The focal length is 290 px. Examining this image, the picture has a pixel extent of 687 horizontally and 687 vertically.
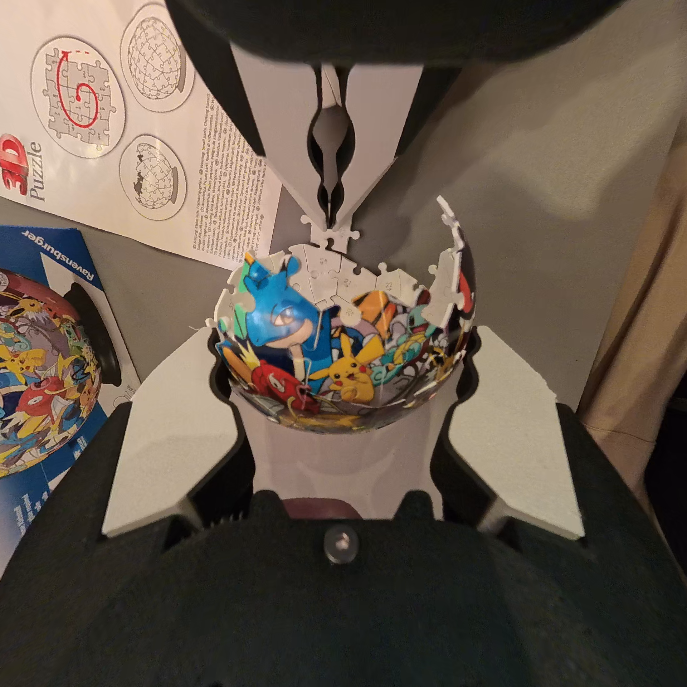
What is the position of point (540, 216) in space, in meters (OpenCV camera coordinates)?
(0.119, -0.077, 0.174)

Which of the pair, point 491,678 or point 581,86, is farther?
point 581,86

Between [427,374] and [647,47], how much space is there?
207 millimetres

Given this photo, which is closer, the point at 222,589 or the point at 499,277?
the point at 222,589

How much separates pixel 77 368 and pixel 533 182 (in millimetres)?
322

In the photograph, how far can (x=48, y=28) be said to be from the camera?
0.17m

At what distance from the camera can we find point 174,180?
0.19 metres

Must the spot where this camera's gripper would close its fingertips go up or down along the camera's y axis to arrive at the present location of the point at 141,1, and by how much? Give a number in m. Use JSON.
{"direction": "up", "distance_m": 0.184}

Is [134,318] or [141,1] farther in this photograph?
[134,318]

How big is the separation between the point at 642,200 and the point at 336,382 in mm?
211

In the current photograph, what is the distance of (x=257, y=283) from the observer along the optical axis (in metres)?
0.08

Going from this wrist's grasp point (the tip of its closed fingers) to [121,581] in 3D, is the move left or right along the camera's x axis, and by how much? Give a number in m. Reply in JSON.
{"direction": "left", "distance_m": 0.037}

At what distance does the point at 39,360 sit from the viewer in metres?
0.18

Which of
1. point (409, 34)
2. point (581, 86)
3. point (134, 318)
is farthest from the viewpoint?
point (134, 318)

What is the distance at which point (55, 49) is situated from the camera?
0.18 metres

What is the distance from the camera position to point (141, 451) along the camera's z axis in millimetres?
68

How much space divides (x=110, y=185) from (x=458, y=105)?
233mm

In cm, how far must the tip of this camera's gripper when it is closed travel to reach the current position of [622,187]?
17.8

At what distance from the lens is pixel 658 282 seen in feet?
0.67

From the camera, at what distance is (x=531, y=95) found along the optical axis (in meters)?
0.16

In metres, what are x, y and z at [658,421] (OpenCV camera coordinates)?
(0.233, 0.058, 0.213)

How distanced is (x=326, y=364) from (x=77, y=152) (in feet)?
0.82

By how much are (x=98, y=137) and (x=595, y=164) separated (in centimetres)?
30.9

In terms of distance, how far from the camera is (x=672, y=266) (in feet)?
0.66

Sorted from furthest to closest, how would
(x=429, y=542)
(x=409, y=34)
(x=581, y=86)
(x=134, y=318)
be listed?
(x=134, y=318) > (x=581, y=86) > (x=429, y=542) > (x=409, y=34)

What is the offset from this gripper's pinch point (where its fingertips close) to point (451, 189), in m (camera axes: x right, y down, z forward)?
(0.065, -0.084, 0.033)

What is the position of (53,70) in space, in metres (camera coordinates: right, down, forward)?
(-0.183, -0.172, 0.182)
